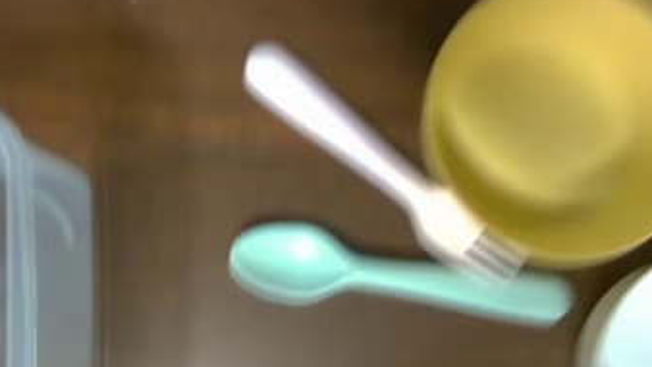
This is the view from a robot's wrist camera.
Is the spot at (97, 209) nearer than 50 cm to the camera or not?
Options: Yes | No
Yes

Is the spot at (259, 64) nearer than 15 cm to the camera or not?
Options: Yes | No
No

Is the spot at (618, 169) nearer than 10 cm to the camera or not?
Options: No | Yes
No

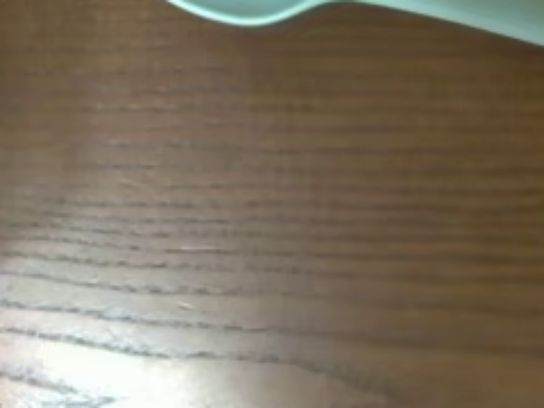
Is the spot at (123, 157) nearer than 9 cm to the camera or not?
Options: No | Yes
No

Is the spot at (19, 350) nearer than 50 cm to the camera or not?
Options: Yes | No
Yes

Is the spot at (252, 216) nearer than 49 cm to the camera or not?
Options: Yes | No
Yes

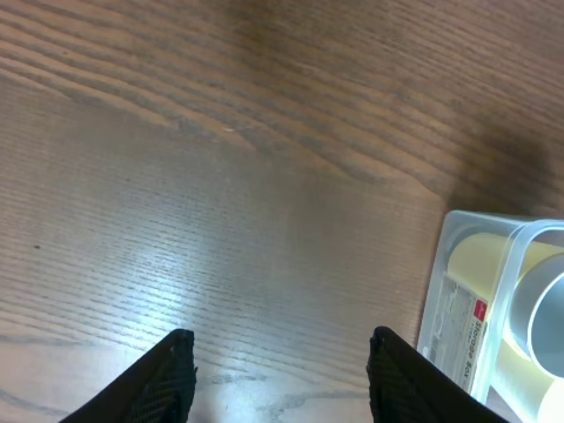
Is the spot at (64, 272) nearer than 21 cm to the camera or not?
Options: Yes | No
No

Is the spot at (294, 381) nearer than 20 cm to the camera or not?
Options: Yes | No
No

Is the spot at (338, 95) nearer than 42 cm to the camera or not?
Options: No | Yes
Yes

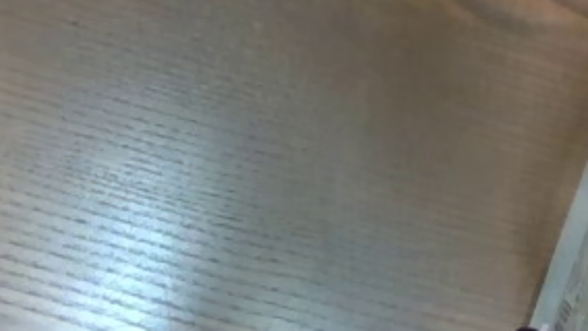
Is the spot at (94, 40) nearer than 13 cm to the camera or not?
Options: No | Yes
No

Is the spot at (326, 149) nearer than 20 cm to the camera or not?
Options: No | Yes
No

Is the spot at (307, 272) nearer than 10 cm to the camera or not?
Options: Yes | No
No

